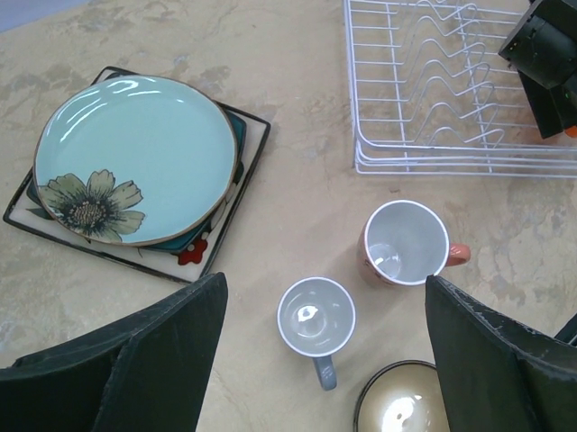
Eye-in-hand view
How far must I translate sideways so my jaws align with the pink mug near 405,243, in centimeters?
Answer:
7.5cm to the right
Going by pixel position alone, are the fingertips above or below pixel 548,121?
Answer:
below
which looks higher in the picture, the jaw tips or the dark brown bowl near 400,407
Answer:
the jaw tips
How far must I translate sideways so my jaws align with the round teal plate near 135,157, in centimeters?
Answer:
21.8cm to the left
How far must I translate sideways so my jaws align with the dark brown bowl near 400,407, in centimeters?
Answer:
6.6cm to the right
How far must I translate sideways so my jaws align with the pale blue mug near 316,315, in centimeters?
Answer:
2.0cm to the left
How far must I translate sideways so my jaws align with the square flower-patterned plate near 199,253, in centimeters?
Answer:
14.5cm to the left
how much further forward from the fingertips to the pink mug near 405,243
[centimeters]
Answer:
18.7cm
